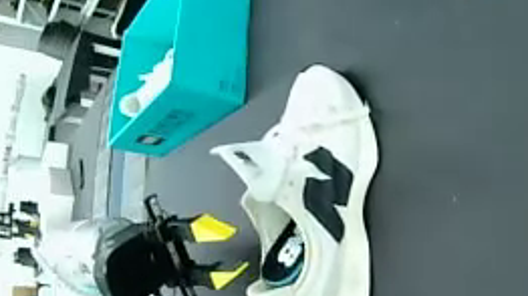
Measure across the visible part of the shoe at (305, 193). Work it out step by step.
True span ≈ 13.8 cm
Edge pixels: (245, 209), (370, 178)
Span in pixels = √((370 - 245)² + (209 - 178)²) = 129 px
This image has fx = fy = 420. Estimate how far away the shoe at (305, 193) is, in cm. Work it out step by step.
Distance = focal length · true span / span in pixels = 420 · 13.8 / 129 = 44.9 cm
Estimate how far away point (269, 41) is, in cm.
65.9
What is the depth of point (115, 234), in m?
0.462
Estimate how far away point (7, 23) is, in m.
3.651
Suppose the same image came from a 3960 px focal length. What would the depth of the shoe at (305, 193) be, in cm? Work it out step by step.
Distance = focal length · true span / span in pixels = 3960 · 13.8 / 129 = 423.6 cm
